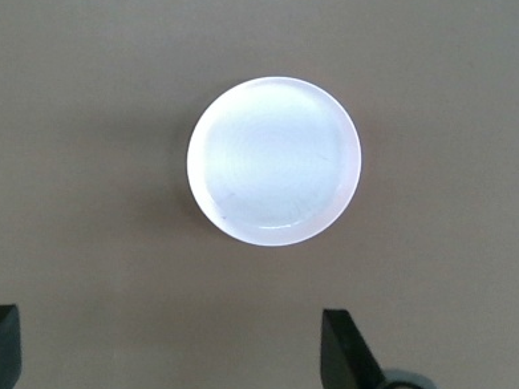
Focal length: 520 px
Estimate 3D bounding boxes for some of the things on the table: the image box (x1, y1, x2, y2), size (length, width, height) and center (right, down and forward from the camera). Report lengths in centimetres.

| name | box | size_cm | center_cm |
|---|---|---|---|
| white round lid | [187, 77, 361, 246] | [18.2, 17.8, 1.6] | [1.4, -3.5, 56.2] |

